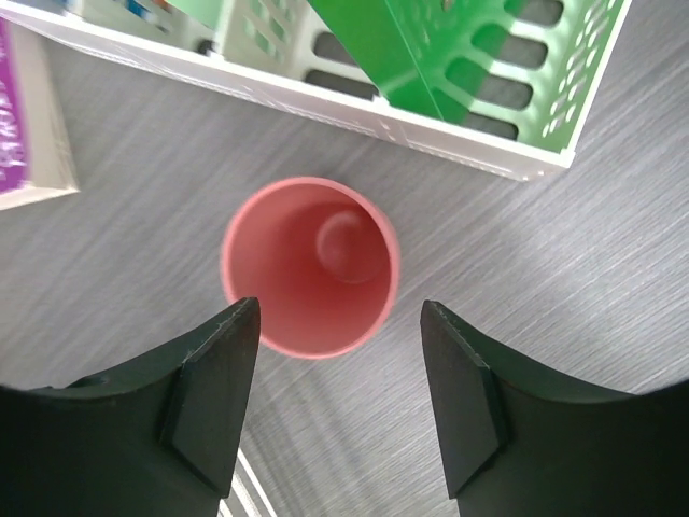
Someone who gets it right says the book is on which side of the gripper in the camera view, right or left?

left

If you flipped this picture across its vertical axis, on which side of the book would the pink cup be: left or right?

left

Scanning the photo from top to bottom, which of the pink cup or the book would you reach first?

the book

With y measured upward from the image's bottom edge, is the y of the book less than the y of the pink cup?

no

